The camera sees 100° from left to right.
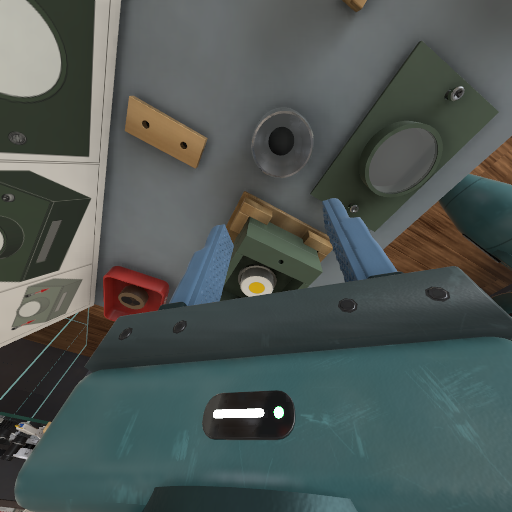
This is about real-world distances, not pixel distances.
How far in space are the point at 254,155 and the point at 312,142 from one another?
49mm

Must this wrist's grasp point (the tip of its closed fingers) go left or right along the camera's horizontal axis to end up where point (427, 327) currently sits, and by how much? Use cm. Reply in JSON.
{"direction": "right", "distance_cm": 2.5}

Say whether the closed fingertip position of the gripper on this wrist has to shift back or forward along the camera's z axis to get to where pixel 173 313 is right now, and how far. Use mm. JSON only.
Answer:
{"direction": "back", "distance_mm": 77}

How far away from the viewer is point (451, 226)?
3.601ft

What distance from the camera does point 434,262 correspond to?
123.7cm

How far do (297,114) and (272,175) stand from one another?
0.05 m

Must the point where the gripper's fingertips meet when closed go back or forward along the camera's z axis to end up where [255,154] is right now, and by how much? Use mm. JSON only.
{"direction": "forward", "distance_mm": 34}

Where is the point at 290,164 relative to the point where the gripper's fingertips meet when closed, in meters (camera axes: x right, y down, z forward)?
(0.019, -0.062, 0.046)

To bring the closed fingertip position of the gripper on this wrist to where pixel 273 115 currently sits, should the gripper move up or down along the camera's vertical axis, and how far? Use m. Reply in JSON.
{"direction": "up", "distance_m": 0.087}

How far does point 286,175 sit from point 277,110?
0.05 metres

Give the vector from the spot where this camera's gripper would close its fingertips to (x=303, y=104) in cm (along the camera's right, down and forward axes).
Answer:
(2.8, -10.9, 3.5)

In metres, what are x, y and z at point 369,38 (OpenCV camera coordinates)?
(0.084, -0.161, 0.160)

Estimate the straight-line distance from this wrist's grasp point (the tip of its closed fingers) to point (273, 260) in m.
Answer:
0.07

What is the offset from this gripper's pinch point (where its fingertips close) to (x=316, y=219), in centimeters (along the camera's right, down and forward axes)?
(5.8, -2.1, 10.0)

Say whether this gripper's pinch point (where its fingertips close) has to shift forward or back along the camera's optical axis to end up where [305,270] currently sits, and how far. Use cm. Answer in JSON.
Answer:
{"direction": "forward", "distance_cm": 7.4}

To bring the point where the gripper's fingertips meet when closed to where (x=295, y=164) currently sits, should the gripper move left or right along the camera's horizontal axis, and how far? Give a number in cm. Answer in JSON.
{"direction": "right", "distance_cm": 2.3}

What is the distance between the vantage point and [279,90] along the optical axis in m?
0.18

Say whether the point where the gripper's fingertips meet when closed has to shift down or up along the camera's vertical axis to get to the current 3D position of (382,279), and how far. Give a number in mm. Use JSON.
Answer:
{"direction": "down", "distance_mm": 28}

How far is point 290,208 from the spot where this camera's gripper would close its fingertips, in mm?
103

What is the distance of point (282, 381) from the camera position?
0.151 feet
